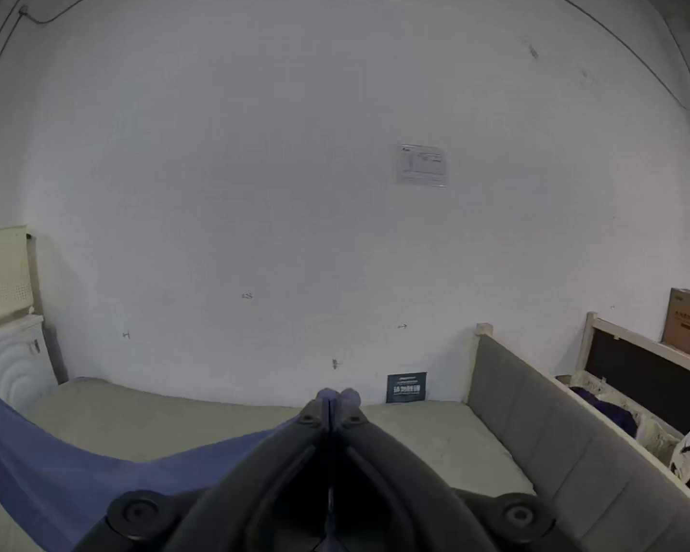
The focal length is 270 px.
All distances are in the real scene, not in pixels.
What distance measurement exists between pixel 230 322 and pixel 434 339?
830 mm

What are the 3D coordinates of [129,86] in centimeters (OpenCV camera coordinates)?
(-98.3, -89.2, 79.7)

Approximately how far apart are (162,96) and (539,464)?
73.61 inches

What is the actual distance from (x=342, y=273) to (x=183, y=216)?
0.661m

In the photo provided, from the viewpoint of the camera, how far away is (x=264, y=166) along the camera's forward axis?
3.061 feet

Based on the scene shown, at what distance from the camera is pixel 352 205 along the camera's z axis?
983mm

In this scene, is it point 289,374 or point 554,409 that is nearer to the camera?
point 554,409

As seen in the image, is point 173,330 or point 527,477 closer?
point 527,477

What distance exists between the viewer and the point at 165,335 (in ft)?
3.222

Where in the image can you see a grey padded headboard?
(573,465)

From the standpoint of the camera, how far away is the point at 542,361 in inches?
45.59

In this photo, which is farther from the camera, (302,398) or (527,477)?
(302,398)

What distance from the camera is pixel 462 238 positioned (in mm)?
1035

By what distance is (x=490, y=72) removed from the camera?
37.13 inches

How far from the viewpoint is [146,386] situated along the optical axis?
1000 millimetres

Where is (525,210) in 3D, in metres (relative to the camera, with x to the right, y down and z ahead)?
(0.813, -0.297, 1.043)

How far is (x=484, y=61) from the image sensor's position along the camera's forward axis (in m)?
0.934

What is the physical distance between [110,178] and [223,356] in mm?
948
